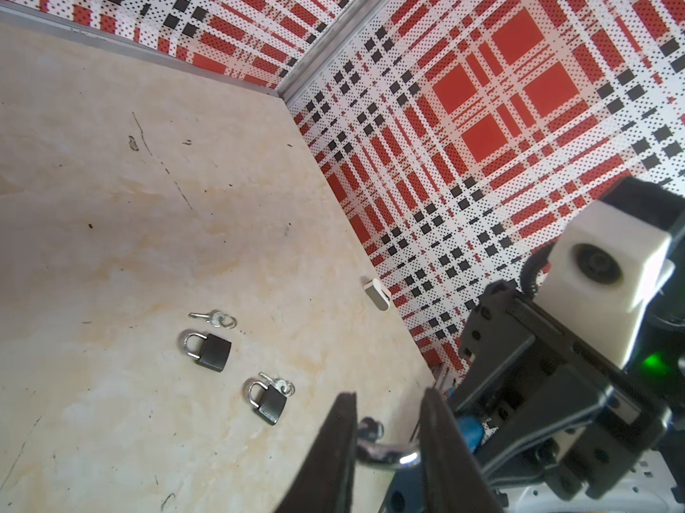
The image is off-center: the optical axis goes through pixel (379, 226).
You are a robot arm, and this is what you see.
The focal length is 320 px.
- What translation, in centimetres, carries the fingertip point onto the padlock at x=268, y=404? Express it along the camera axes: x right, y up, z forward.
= [-13.9, -14.5, 28.3]
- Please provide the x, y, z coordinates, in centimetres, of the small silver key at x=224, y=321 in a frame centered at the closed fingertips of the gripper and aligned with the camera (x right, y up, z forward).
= [-20.0, -5.8, 30.0]
